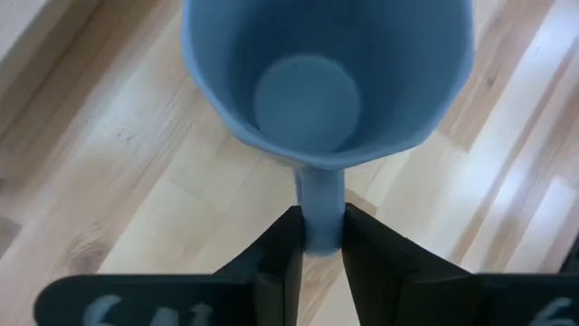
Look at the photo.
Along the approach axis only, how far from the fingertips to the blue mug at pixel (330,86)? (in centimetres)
about 5.1 cm
